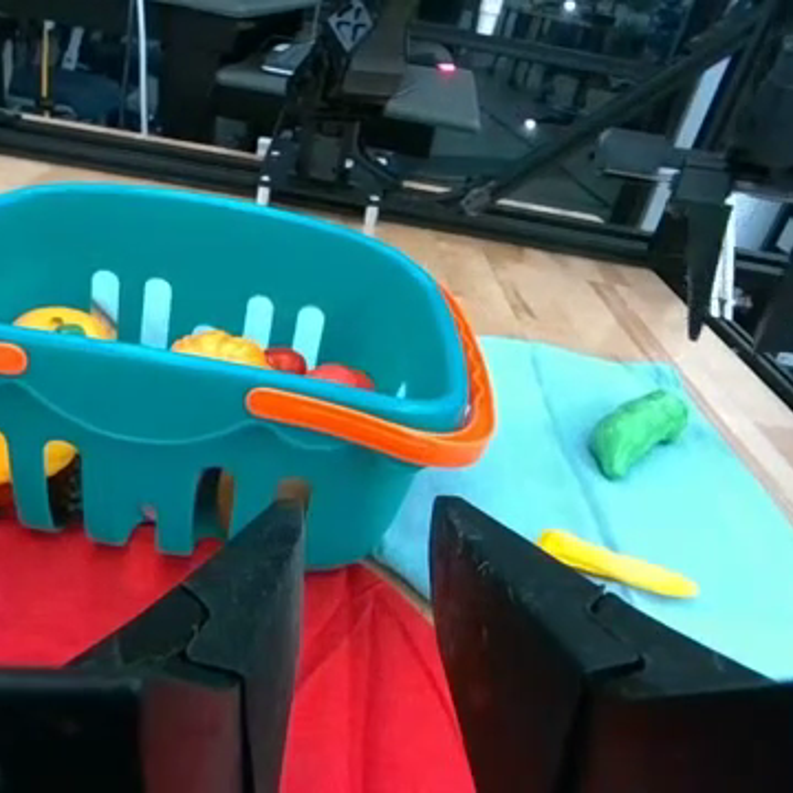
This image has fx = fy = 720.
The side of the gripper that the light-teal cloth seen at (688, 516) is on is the right.
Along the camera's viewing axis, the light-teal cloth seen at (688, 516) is 367 mm out.
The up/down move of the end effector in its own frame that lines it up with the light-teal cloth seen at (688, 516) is 125 mm down.
